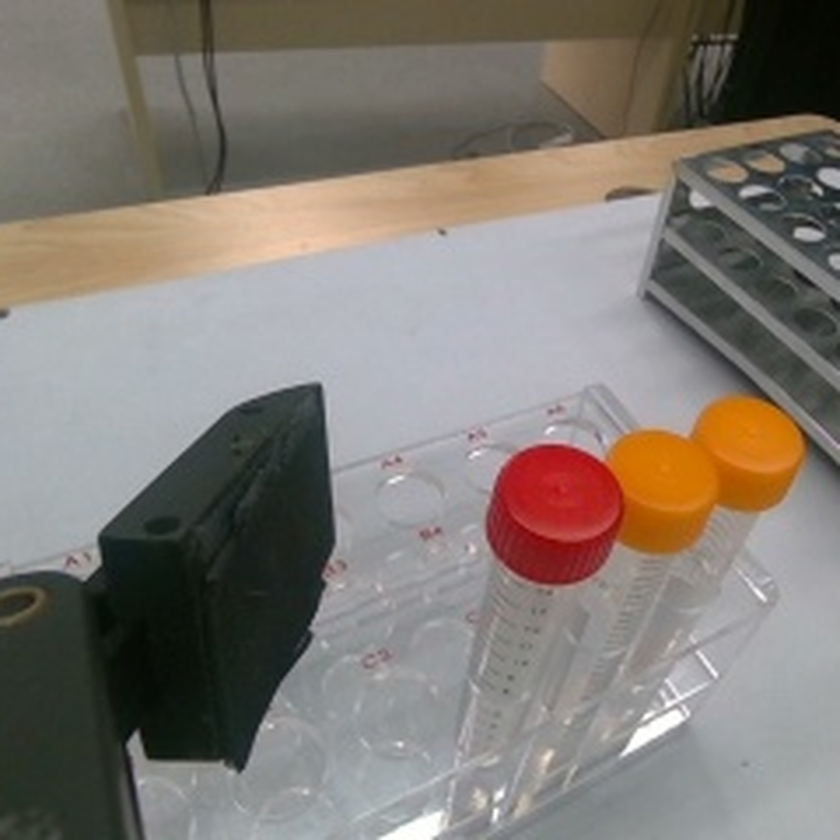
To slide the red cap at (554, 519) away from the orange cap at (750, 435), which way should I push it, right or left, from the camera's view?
left
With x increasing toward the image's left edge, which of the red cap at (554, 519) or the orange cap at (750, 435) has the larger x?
the red cap
